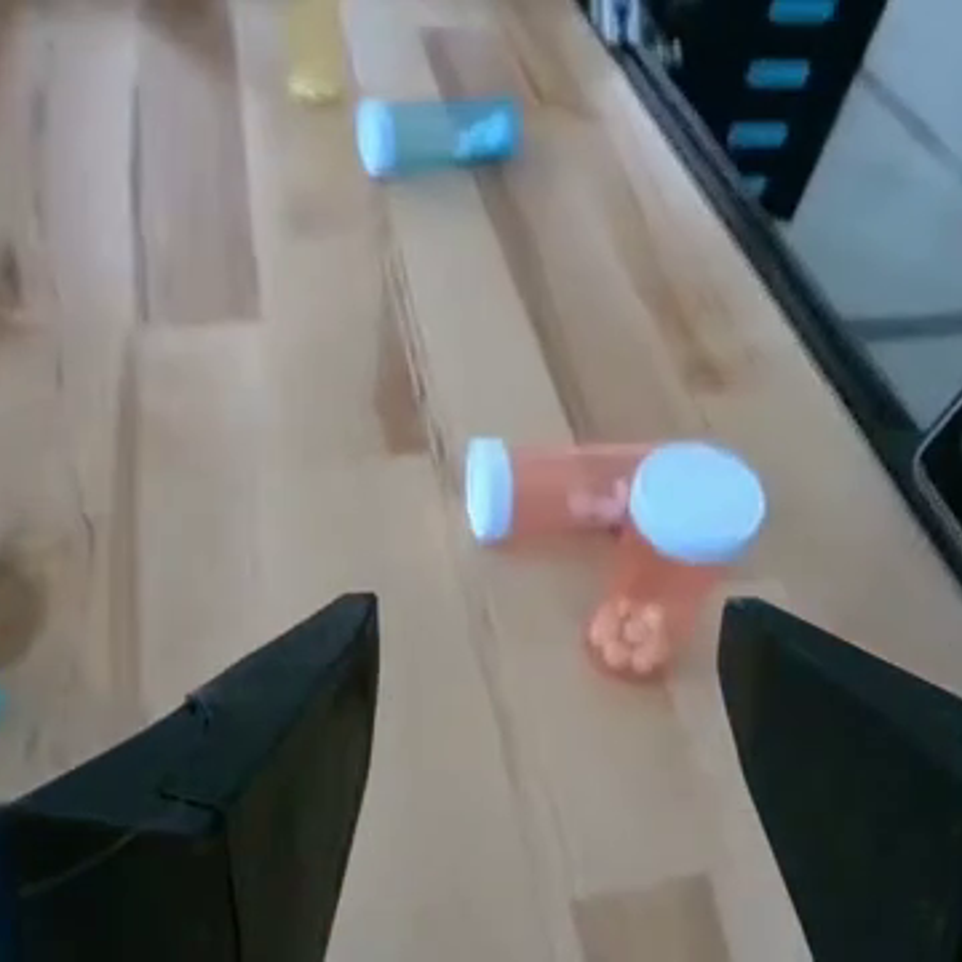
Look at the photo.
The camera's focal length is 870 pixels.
(1) Project the fingertip-to-white cap @ (490, 458) vector onto the approach axis: how long is it? Answer in a sentence.
Solution: Along the tool axis, the white cap @ (490, 458) sits beyond the tool tip by 11.7 cm.
(2) Is the pink medicine bottle @ (538, 490) positioned less than 28 cm from the arm's fingertips?
Solution: yes
(3) am I lined up on the white cap @ (490, 458) to within 2.7 cm
Solution: yes
